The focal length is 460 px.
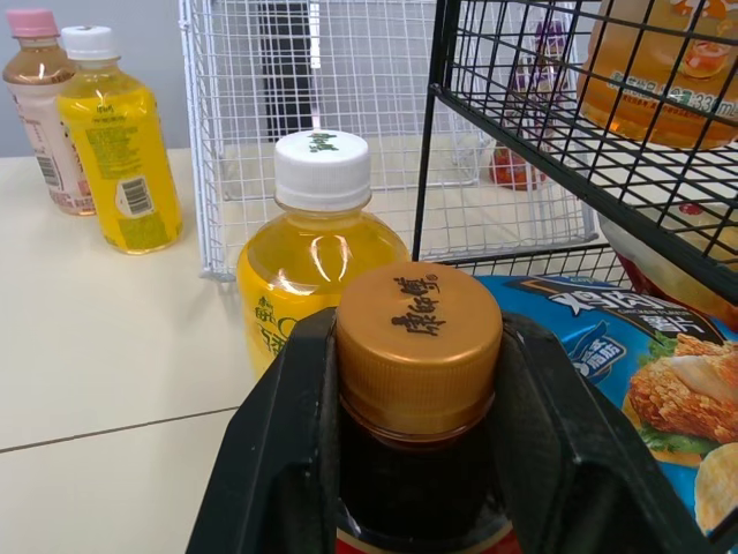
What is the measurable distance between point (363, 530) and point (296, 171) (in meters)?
0.092

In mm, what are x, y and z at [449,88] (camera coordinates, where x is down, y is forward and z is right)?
(-86, 201, 35)

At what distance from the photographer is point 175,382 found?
10.12 inches

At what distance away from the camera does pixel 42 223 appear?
388 millimetres

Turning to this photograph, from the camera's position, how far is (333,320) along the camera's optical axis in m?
0.082

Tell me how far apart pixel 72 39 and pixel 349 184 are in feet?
0.883

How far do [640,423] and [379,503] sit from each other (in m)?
0.101

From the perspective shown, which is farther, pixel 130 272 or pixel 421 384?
pixel 130 272

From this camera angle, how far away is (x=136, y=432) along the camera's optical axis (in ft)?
0.755

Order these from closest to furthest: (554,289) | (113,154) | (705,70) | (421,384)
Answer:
(421,384) < (705,70) < (554,289) < (113,154)

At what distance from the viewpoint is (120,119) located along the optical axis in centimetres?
30.1

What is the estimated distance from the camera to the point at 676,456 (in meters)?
0.128

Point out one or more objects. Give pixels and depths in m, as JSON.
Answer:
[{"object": "blue chip bag", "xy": [623, 346], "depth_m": 0.162}]

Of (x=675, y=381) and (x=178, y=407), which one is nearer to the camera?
(x=675, y=381)

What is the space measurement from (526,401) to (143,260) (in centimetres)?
35.4

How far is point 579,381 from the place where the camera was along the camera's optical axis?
0.066 m

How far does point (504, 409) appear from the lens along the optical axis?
75mm

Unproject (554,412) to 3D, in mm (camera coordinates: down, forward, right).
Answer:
(18, 60, 24)
